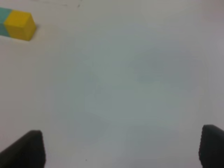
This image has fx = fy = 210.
How does the arm need to move the fingertips, in the gripper frame, to reach the yellow cube located at [20, 24]?
Answer: left by 16.9 cm, up by 2.0 cm, forward by 32.9 cm
